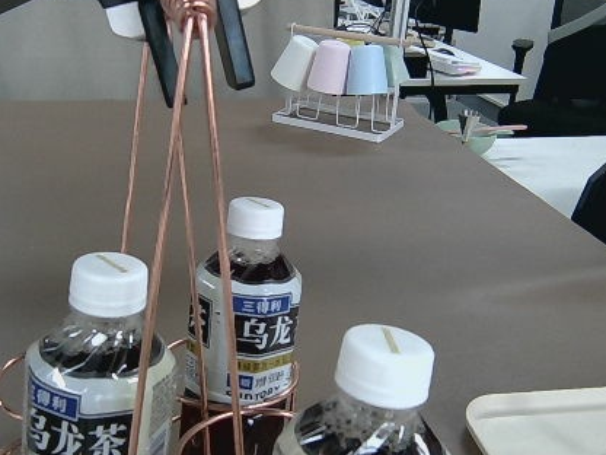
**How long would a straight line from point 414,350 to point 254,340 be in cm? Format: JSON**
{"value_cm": 14.0}

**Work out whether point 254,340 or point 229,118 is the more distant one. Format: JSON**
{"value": "point 229,118"}

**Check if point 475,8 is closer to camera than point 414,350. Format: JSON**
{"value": false}

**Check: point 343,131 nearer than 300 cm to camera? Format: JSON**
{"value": true}

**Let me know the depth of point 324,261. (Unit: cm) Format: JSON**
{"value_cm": 80.6}

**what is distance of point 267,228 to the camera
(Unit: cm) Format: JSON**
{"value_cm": 35.6}

